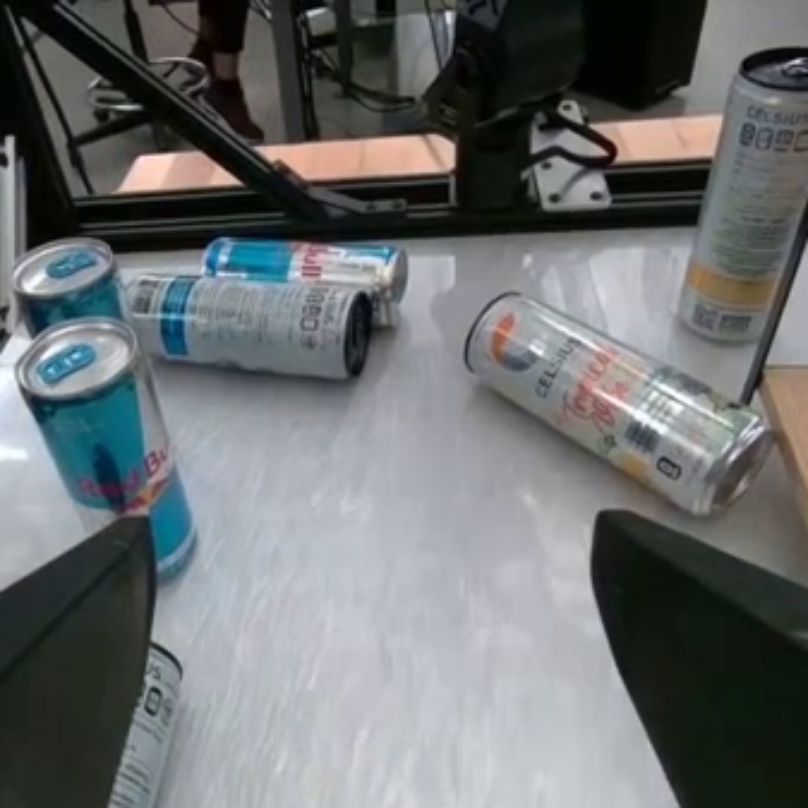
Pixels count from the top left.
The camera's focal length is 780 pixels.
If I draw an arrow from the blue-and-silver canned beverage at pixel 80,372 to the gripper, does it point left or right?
Right.
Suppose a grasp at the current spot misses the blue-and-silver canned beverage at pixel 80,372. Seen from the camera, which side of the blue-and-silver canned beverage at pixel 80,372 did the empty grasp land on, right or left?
Right.
